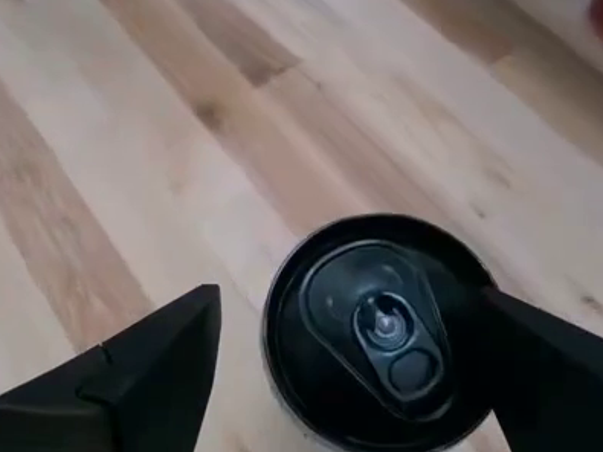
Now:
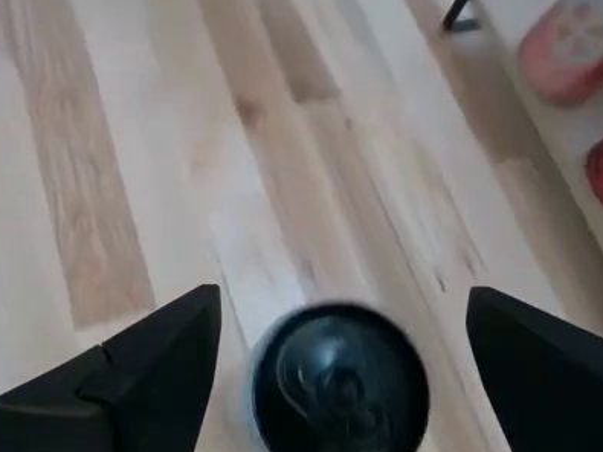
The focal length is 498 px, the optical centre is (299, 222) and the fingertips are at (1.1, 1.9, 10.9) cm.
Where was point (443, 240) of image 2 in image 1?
[464, 165]
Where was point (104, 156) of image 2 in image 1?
[77, 212]
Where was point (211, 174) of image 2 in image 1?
[192, 189]
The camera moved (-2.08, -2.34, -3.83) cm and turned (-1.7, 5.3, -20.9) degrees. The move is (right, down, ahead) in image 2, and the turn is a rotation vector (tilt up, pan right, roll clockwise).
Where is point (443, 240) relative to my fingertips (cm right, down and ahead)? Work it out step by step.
Same point in image 1: (464, 165)
Lens distortion: small
Without the rotation = (464, 165) rotated by (1.7, -5.3, 20.9) degrees = (427, 205)
Disparity in y = 205 - 240 = -35 px
Pixels from centre = 205 - 222 = -17 px
Depth = (focal length * move down - pixels from centre * move ahead) / disparity = (498 * (-2.34) - (-17) * (-3.83)) / (-35) = (-1165.32 - 65.11) / (-35) = -1230.43 / (-35) = 35.2 cm
Right of the camera = (x - centre x) * depth / focal length = (443 - 299) * 35.2 / 498 = 10.2 cm
Down from the camera = (y - centre y) * depth / focal length = (240 - 222) * 35.2 / 498 = 1.3 cm
Offset = (right, down, depth) - fingertips = (10.2, 1.3, 35.2) - (1.1, 1.9, 10.9) = (9.1, -0.6, 24.3) cm
Between the fingers? no
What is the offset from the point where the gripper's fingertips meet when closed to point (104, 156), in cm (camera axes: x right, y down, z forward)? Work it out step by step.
Same point in image 1: (77, 212)
Lens distortion: small
Without the rotation = (77, 212) rotated by (1.7, -5.3, 20.9) degrees = (42, 106)
Disparity in x = 42 - 104 = -62 px
Pixels from centre = 42 - 299 = -257 px
Depth = (focal length * move right - pixels from centre * move ahead) / disparity = (498 * (-2.08) - (-257) * (-3.83)) / (-62) = (-1035.84 - 984.31) / (-62) = -2020.15 / (-62) = 32.6 cm
Right of the camera ≈ -12.9 cm
Down from the camera ≈ -4.4 cm
Offset = (right, down, depth) - fingertips = (-12.9, -4.4, 32.6) - (1.1, 1.9, 10.9) = (-14.0, -6.3, 21.7) cm
Between the fingers? no
